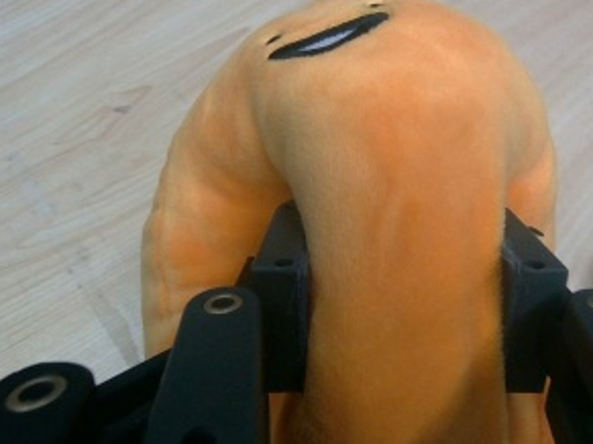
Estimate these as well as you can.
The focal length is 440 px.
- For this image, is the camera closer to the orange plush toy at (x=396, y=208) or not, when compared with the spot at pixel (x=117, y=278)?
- yes
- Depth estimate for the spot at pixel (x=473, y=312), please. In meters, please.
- 0.076 m
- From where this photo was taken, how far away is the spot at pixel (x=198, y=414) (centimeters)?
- 5.3 cm
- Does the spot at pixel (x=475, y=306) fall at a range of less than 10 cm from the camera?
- yes
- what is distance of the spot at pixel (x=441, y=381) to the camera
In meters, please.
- 0.075 m
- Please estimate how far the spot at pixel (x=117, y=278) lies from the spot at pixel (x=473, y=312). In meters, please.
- 0.185 m
